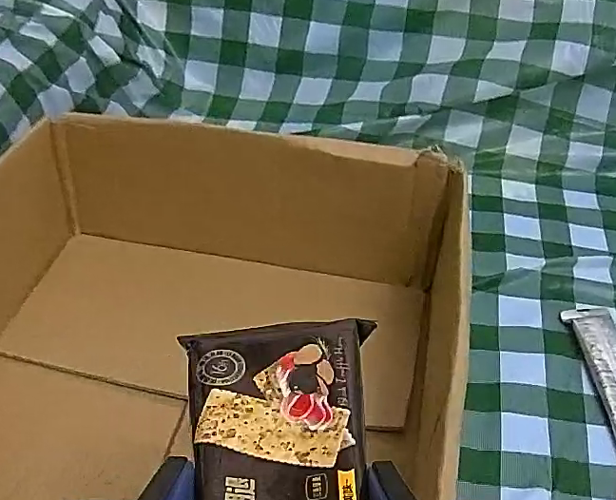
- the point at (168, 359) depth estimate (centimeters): 42.1
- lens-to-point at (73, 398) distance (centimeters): 39.4
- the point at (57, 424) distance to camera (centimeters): 37.7
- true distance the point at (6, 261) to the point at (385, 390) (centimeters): 24.8
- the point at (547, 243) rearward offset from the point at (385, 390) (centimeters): 16.0
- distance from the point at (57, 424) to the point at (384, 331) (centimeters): 20.7
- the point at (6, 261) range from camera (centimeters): 42.4
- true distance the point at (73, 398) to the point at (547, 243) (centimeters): 38.5
